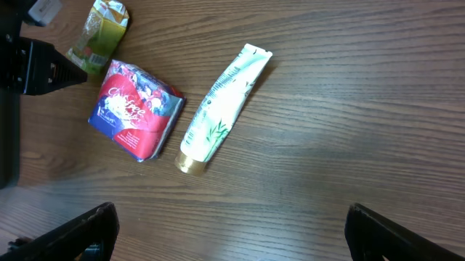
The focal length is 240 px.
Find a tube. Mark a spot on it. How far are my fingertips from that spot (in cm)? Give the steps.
Where the fingertips would meet: pixel (229, 215), depth ≈ 9.5 cm
Tube: pixel (221, 104), depth ≈ 33.4 cm
Ahead = object depth - fingertip depth = 33.4 - 9.5 = 23.9 cm
Right of the fingertips ≈ -1.2 cm
Down from the fingertips ≈ -7.0 cm
Total distance = √(ahead² + right² + down²) = √(23.9² + (-1.2)² + (-7.0)²) = 24.9 cm
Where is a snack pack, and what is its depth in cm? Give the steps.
Position in the image: (136, 112)
Opposite edges: (99, 93), (169, 130)
Apparent size = √((169 - 99)² + (130 - 93)²) = 79 px
True size ≈ 12.9 cm
Distance from the camera = focal length · true size / apparent size = 240 · 12.9 / 79 = 39.2 cm
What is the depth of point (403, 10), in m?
0.299
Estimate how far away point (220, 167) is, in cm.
38.0
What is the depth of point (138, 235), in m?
0.433
